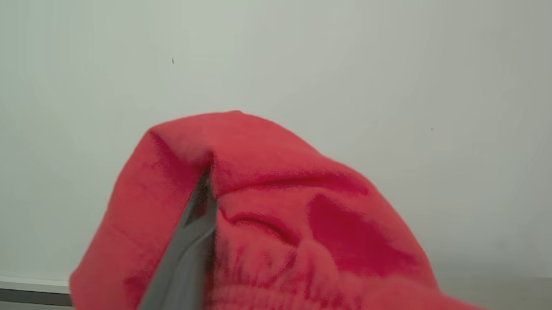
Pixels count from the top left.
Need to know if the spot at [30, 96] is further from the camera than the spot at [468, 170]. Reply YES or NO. NO
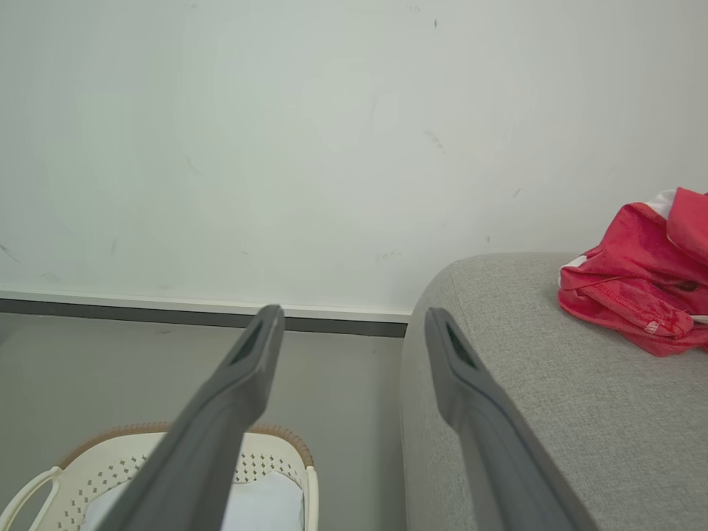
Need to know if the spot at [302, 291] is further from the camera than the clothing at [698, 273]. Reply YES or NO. YES
